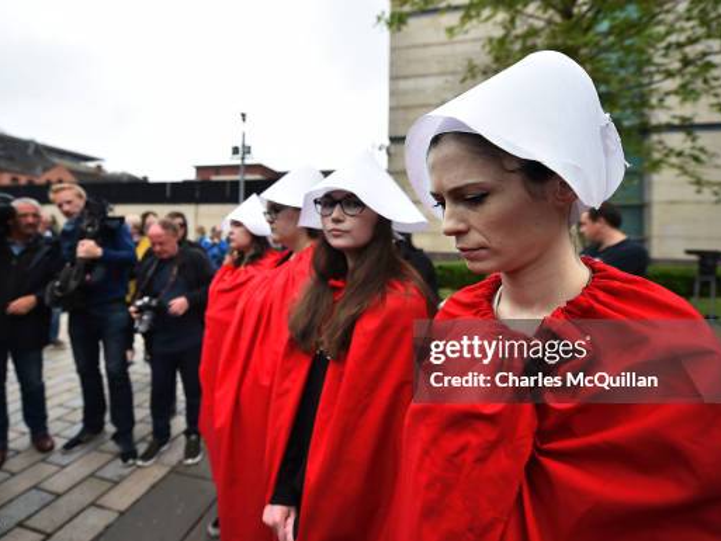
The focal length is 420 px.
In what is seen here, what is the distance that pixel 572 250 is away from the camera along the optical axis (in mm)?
1164

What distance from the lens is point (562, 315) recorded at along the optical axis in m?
1.05

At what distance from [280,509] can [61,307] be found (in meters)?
2.96

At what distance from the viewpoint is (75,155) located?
72.4 metres

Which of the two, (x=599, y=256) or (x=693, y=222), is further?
(x=693, y=222)

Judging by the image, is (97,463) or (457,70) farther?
(457,70)

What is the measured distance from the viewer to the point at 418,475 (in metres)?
1.07

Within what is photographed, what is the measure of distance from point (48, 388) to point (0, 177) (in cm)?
6637

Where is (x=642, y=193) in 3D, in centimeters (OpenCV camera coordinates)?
(933, -256, 1443)

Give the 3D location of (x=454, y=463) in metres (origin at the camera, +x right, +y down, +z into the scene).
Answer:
(0.22, 0.46, 1.02)

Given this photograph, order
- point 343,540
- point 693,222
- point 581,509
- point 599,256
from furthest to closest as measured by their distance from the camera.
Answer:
point 693,222 > point 599,256 > point 343,540 > point 581,509

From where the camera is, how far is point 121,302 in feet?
12.8

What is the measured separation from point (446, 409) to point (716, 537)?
21.1 inches

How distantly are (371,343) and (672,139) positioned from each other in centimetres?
1632

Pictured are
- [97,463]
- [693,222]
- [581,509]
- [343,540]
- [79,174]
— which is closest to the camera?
[581,509]

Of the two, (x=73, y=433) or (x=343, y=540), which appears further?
(x=73, y=433)

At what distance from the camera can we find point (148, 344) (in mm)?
4687

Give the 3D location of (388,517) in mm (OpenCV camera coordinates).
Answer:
(105, 952, 1614)

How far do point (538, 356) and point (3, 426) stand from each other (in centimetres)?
446

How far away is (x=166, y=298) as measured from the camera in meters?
3.93

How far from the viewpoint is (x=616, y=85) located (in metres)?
7.00

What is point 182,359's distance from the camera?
3922 millimetres

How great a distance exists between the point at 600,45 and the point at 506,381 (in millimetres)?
7997
